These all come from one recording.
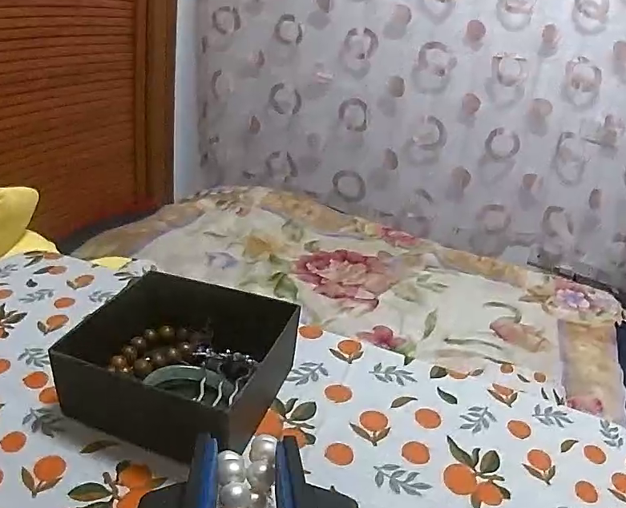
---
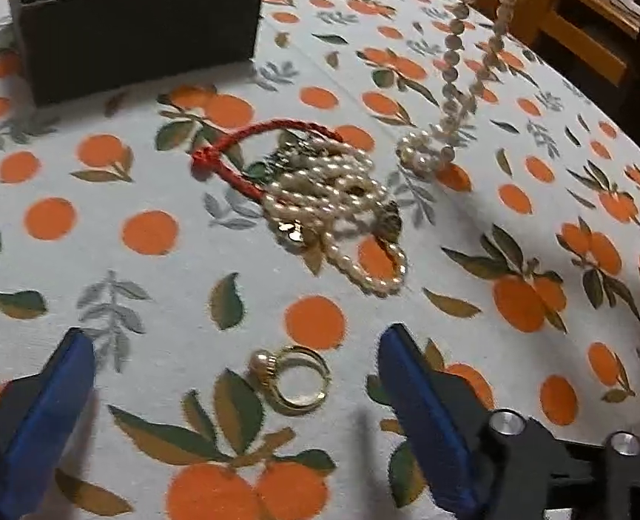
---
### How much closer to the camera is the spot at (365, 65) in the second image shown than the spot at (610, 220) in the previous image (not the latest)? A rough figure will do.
156 cm

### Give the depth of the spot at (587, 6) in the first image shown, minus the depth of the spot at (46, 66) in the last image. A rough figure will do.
144 cm

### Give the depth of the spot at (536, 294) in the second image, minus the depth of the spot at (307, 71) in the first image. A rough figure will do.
-193 cm

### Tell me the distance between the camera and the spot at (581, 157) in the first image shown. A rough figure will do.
183 cm

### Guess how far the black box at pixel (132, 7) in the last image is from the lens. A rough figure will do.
17 cm

